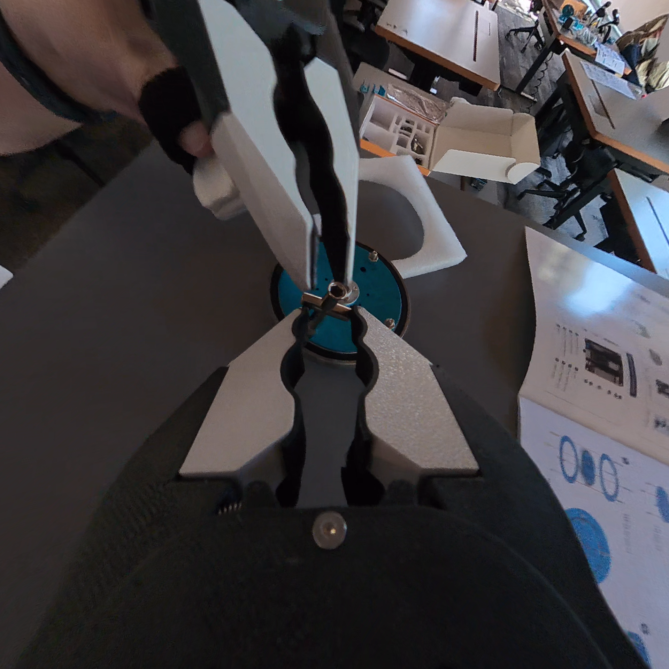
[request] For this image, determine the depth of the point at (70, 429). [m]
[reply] 0.138 m
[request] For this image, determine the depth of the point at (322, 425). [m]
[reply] 0.169 m
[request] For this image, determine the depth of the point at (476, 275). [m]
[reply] 0.258 m
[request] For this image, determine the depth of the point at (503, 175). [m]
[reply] 0.961 m
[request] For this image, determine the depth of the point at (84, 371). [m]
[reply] 0.150 m
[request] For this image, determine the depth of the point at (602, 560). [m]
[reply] 0.176 m
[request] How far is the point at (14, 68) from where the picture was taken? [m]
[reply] 0.135 m
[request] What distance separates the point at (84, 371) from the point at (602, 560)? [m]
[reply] 0.327 m
